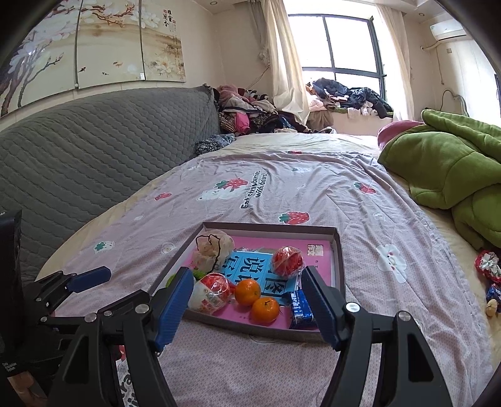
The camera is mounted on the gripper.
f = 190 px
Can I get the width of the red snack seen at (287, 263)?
Maybe 0.047 m.
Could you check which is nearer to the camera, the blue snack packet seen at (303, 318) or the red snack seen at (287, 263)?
Closer: the blue snack packet
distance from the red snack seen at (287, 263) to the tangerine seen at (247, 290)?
roughly 0.069 m
